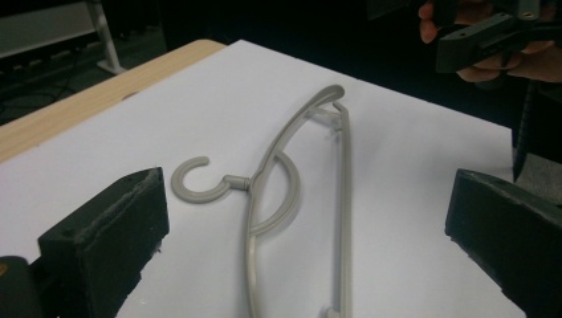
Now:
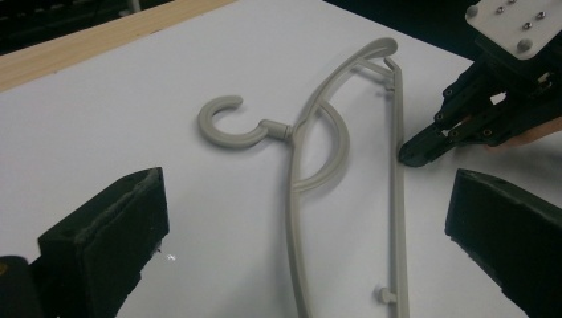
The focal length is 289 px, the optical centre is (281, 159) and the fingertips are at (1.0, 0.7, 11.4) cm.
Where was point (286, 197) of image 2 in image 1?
[245, 240]
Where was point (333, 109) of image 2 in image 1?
[287, 157]
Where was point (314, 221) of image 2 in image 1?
[269, 258]
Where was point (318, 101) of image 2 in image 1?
[274, 151]
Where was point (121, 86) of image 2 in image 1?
[99, 154]
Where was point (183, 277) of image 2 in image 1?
out of view
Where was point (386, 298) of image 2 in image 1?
[331, 316]
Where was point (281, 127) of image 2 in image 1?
[241, 180]
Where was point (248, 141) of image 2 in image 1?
[214, 195]
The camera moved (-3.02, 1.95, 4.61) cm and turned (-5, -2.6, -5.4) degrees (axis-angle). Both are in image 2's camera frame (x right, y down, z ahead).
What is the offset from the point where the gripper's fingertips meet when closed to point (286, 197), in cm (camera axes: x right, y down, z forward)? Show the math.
In image 1: (245, 240)
Lens distortion: small
Corrected for the turn = (245, 240) rotated by (5, 2.6, 5.4) degrees = (253, 210)
Parallax in x = 253 − 286 = -33 px
Pixels from centre = 253 − 281 = -28 px
Depth = (focal length × move right − pixels from centre × move ahead) / parallax = (289 × (-3.02) − (-28) × 4.61) / (-33) = (-872.78 − (-129.08)) / (-33) = -743.7 / (-33) = 22.5 cm
Right of the camera = (x − centre x) × depth / focal length = (286 − 281) × 22.5 / 289 = 0.4 cm
Down from the camera = (y − centre y) × depth / focal length = (197 − 159) × 22.5 / 289 = 3.0 cm
Offset = (right, down, depth) − fingertips = (0.4, 3.0, 22.5) − (1.0, 0.7, 11.4) = (-0.6, 2.3, 11.1) cm
Between the fingers? no
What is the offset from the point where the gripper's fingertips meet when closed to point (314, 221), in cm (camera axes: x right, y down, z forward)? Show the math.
In image 1: (269, 258)
Lens distortion: small
Corrected for the turn = (269, 258) rotated by (5, 2.6, 5.4) degrees = (274, 230)
Parallax in x = 274 − 314 = -40 px
Pixels from centre = 274 − 281 = -7 px
Depth = (focal length × move right − pixels from centre × move ahead) / parallax = (289 × (-3.02) − (-7) × 4.61) / (-40) = (-872.78 − (-32.27)) / (-40) = -840.51 / (-40) = 21.0 cm
Right of the camera = (x − centre x) × depth / focal length = (314 − 281) × 21.0 / 289 = 2.4 cm
Down from the camera = (y − centre y) × depth / focal length = (221 − 159) × 21.0 / 289 = 4.5 cm
Offset = (right, down, depth) − fingertips = (2.4, 4.5, 21.0) − (1.0, 0.7, 11.4) = (1.4, 3.8, 9.6) cm
Between the fingers? no
